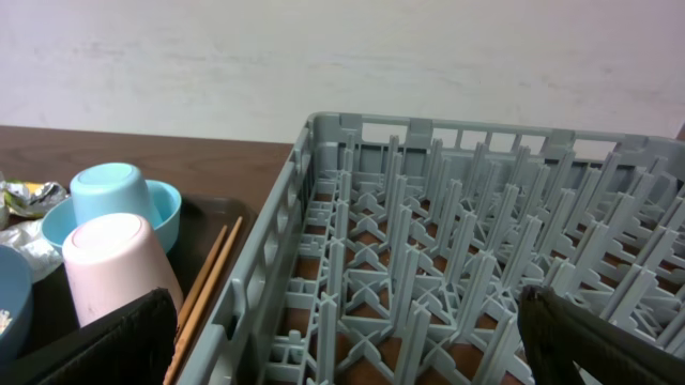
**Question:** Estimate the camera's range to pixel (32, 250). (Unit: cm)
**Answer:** 32.1 centimetres

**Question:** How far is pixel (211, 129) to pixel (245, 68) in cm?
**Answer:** 12.9 centimetres

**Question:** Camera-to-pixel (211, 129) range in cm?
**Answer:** 60.8 centimetres

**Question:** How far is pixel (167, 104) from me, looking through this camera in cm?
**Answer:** 58.9 centimetres

